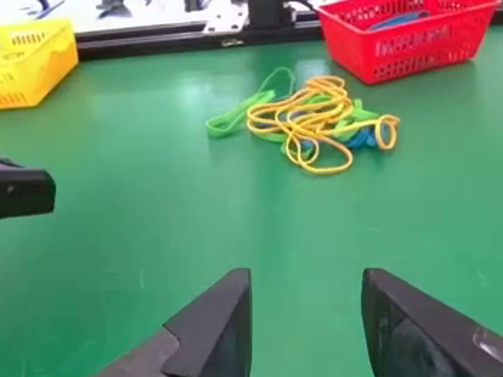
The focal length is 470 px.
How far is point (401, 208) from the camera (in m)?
0.307
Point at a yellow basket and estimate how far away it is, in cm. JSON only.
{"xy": [25, 78], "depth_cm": 48.2}
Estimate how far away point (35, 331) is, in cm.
26.1
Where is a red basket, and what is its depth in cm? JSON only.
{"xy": [389, 53], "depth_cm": 43.3}
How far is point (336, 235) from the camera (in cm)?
29.4
